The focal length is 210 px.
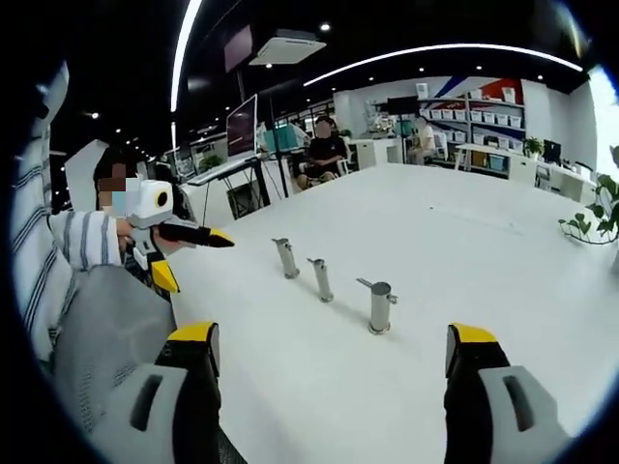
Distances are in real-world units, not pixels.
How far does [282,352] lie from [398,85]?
6.44m

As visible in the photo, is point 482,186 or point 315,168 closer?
point 482,186

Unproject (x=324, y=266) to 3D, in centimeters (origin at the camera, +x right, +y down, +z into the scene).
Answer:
(0.2, 3.5, 24.2)

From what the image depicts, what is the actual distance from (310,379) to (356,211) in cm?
43.0

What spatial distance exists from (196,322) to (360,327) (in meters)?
0.24

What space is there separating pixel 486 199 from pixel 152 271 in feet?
2.59

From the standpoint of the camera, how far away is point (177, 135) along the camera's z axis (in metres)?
3.75

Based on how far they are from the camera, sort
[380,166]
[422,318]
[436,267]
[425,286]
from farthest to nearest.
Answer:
1. [380,166]
2. [436,267]
3. [425,286]
4. [422,318]

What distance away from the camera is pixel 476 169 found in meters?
3.66

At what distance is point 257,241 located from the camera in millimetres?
465

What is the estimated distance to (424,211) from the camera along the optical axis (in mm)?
468

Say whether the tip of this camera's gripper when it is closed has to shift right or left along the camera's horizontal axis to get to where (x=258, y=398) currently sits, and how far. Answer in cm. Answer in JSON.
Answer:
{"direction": "left", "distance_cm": 6.9}

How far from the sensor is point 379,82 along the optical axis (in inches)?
181.04

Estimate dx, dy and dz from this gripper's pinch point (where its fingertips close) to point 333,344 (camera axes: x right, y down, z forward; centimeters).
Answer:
(0.8, 5.9, 8.0)

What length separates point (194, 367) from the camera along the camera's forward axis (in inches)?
3.17

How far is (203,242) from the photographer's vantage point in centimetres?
30.4

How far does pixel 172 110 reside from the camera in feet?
9.83

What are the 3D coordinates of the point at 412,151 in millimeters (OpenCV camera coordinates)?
(1989, -1887, 3943)

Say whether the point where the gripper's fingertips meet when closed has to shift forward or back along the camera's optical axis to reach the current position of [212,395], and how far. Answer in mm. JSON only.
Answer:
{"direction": "back", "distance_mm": 48}

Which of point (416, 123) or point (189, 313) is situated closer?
point (189, 313)

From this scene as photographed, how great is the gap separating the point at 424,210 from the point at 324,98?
6.55 meters

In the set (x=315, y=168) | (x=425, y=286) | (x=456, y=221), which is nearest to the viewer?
(x=425, y=286)

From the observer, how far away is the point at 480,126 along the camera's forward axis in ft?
10.63

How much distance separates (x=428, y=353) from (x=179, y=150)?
19.008 ft

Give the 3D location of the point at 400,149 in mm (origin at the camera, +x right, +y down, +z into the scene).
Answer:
(1611, -1794, 3727)

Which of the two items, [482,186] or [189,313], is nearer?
[189,313]

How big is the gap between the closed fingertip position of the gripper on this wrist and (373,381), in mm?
96
